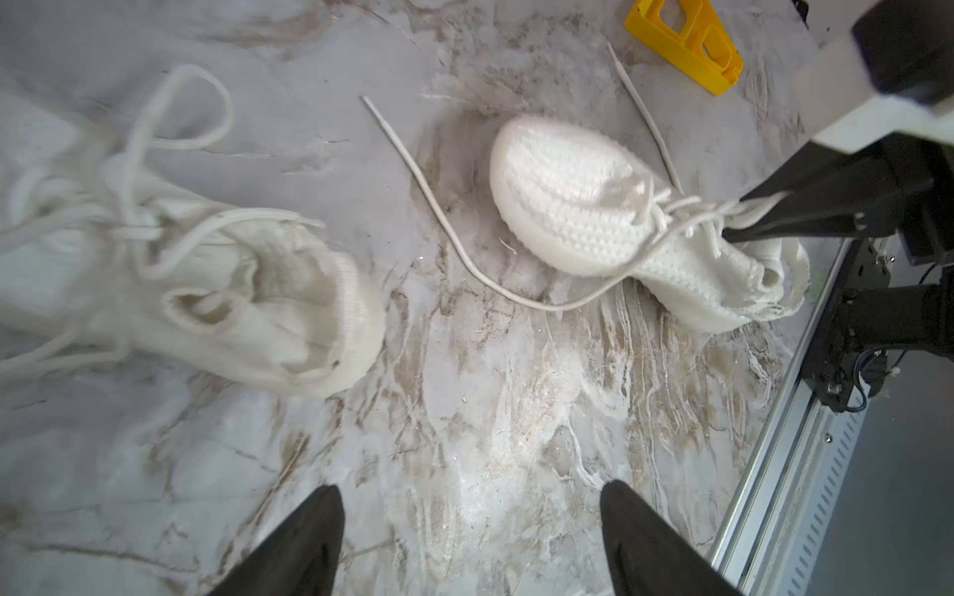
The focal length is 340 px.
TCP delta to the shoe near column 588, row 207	Right by 7.2 centimetres, up by 4.8 centimetres, forward by 14.8 centimetres.
